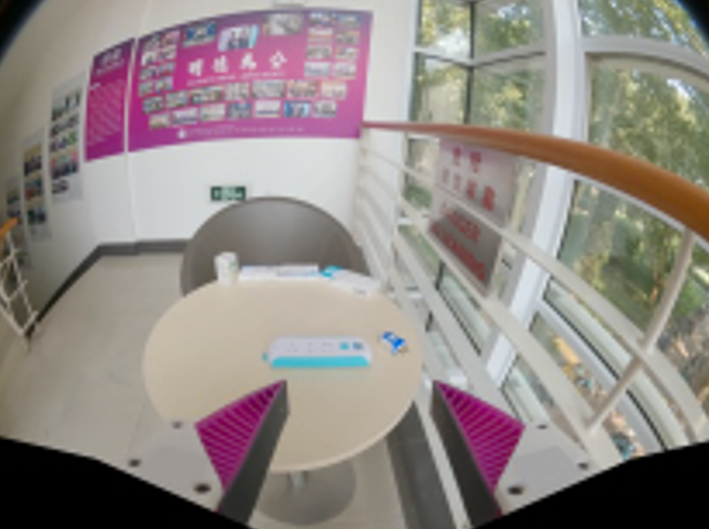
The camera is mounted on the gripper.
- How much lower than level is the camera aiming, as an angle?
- 27°
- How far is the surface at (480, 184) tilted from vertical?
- 0°
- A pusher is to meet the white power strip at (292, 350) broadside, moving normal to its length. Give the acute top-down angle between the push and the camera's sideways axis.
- 83°
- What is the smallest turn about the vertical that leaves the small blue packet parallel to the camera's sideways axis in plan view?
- 6°
